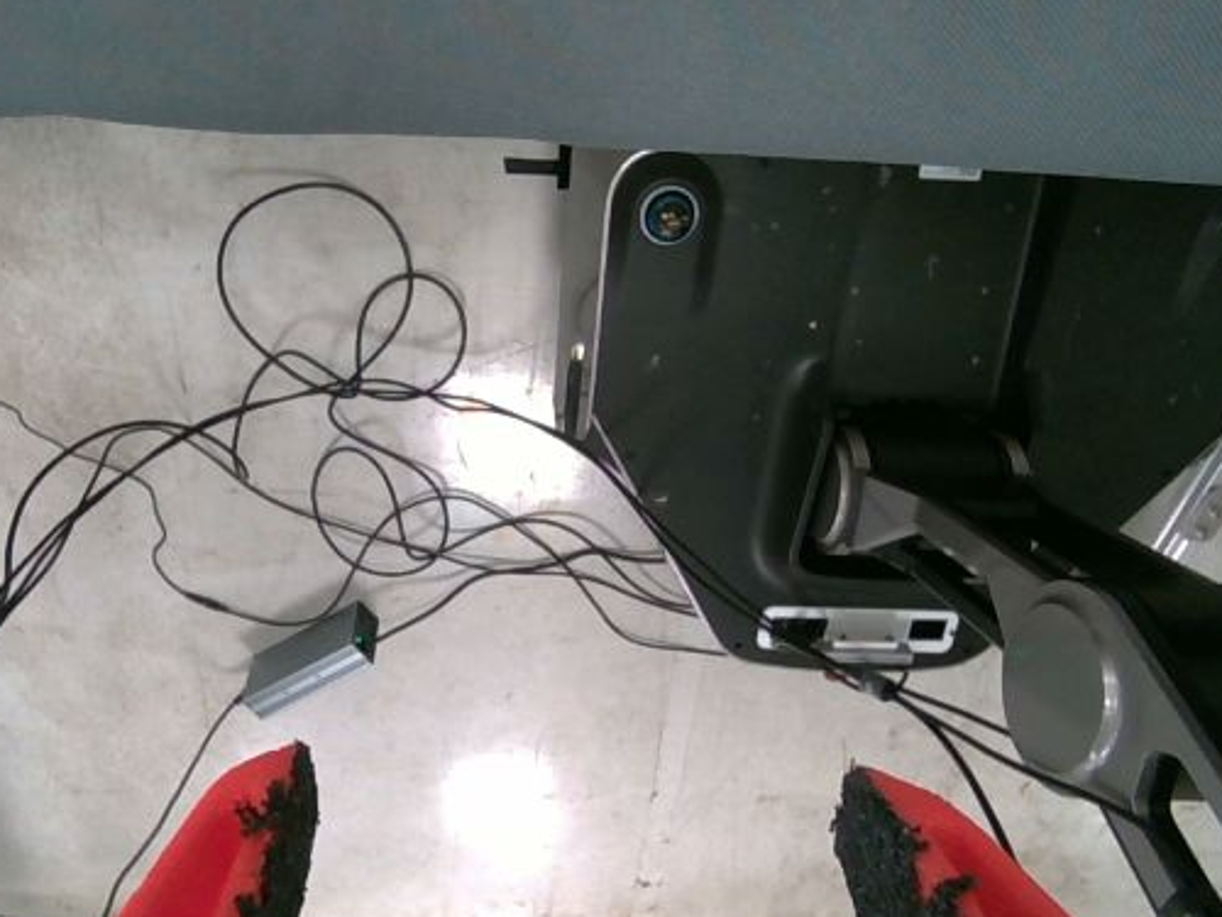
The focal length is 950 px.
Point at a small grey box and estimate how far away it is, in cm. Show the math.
Position in the image: (336, 646)
Edges: (245, 692), (378, 624)
Size in pixels = √((378 - 245)² + (692 - 624)²) = 149 px
True size ≈ 21.7 cm
Depth = focal length × true size / size in pixels = 950 × 21.7 / 149 = 138.4 cm
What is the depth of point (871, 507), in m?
0.82
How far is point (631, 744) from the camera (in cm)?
157.5
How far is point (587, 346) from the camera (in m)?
0.90
